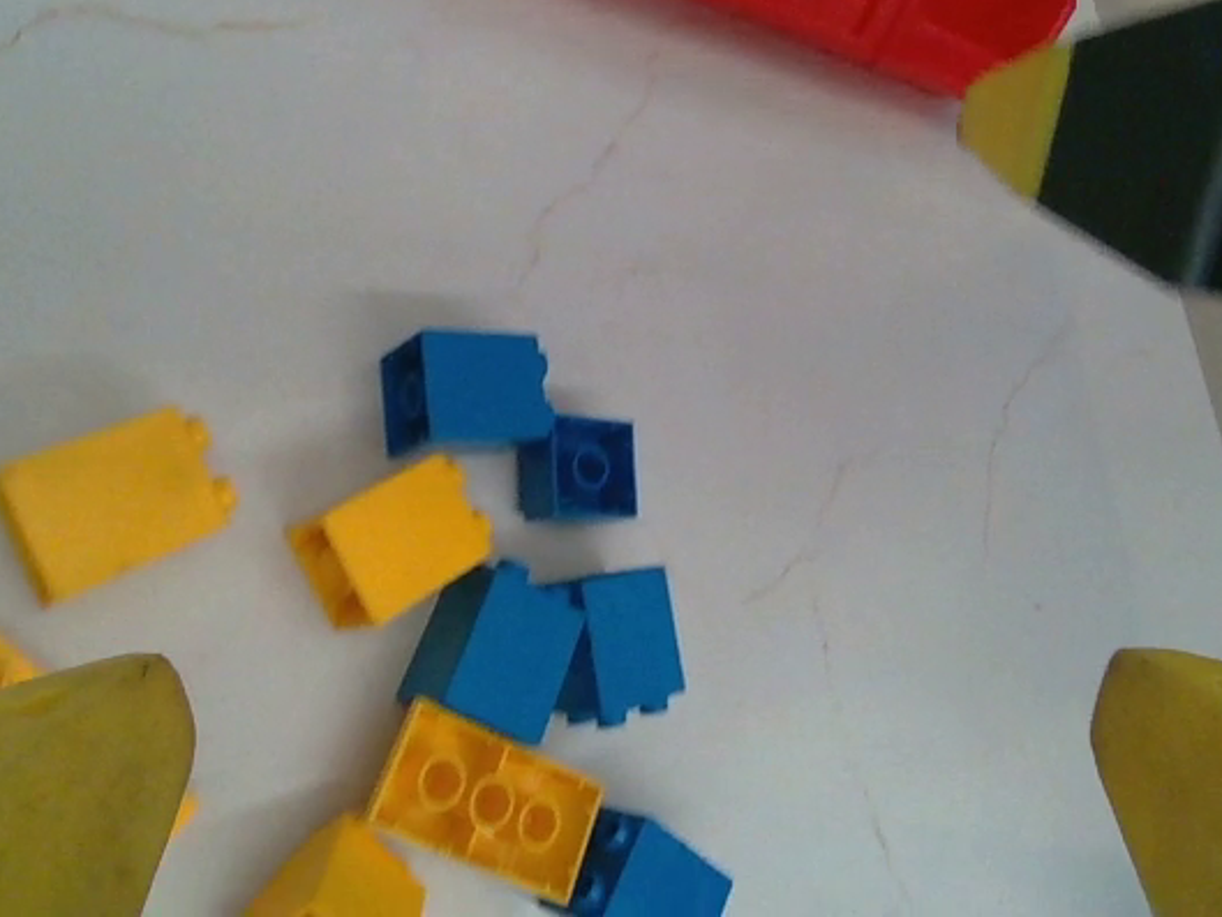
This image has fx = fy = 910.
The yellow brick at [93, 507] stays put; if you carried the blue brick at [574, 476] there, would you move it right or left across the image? left
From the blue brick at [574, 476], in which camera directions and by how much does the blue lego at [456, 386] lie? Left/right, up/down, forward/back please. left by 32 millimeters / up by 29 millimeters / back by 27 millimeters
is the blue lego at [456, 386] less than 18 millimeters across no
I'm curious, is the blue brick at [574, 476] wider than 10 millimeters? yes
